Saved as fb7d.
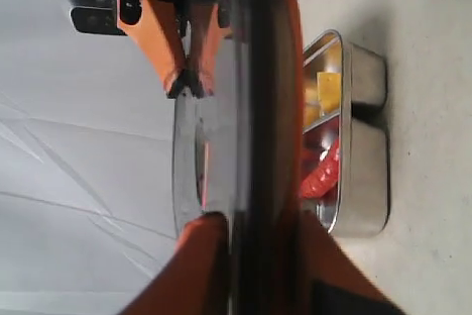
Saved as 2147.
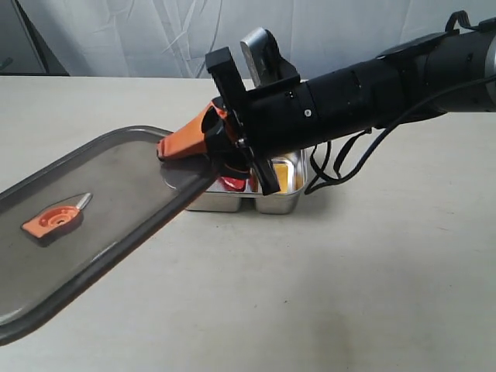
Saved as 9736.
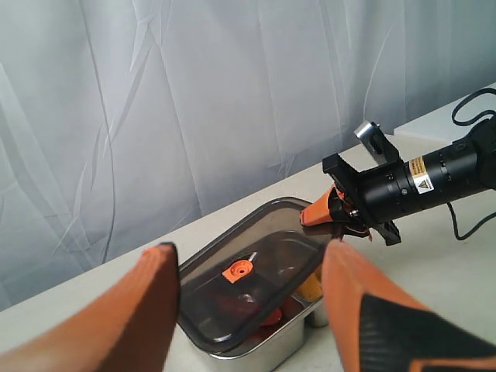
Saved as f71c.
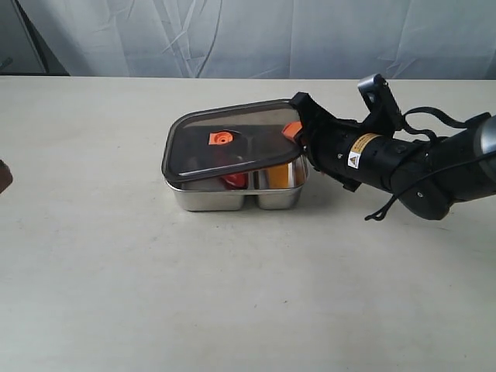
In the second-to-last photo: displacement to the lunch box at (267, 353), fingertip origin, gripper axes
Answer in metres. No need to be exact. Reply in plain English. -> The gripper-frame move from the fingertips to the lunch box at (267, 353) is 0.02 m to the right, 0.26 m down and 0.21 m forward.
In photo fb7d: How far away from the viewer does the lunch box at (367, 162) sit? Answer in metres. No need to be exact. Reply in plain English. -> From the lens, the lunch box at (367, 162) is about 0.45 m away.
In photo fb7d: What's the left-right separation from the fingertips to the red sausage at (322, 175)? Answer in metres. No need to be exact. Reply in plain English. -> To line the gripper up with the red sausage at (322, 175), it needs to move 0.07 m to the right.
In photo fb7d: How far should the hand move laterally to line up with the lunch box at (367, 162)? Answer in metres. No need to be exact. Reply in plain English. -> The horizontal offset in the image from the tool tip to the lunch box at (367, 162) is 0.10 m to the right.
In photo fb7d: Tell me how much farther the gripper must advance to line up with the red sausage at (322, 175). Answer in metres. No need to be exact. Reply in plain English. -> Moving straight along its axis, the tool tip reaches the level of the red sausage at (322, 175) after 0.37 m.
